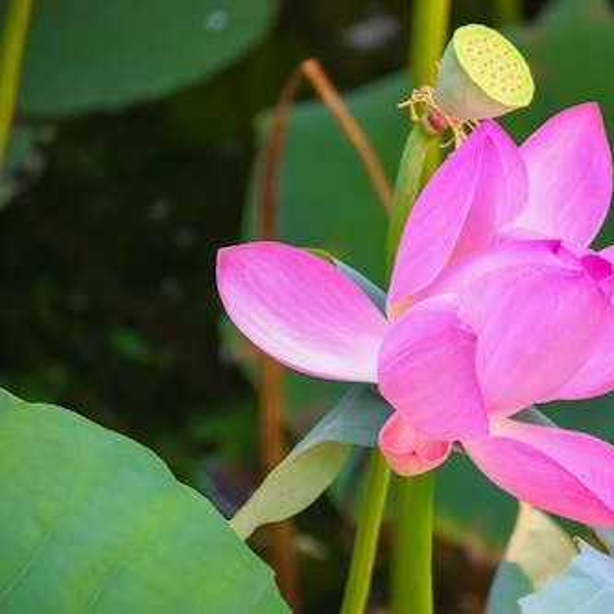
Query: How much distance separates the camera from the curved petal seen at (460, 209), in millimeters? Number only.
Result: 1050
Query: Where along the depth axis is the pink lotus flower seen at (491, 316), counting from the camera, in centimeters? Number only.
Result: 104.2
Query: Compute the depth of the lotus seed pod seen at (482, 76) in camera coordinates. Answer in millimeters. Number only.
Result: 1081
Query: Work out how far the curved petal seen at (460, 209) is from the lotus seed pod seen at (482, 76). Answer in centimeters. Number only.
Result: 6.7
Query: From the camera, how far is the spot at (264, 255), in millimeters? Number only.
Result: 1075
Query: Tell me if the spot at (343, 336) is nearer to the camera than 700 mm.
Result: nope
